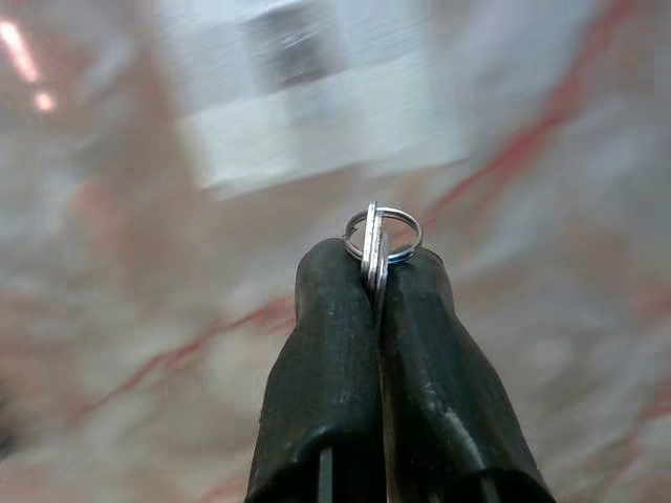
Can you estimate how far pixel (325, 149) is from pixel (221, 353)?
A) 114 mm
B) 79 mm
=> A
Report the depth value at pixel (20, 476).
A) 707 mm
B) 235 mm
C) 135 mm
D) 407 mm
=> B
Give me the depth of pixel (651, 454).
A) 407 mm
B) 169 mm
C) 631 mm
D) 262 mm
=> D
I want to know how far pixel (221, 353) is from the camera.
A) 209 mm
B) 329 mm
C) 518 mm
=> A
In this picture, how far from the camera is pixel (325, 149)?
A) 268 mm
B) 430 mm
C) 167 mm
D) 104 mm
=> C
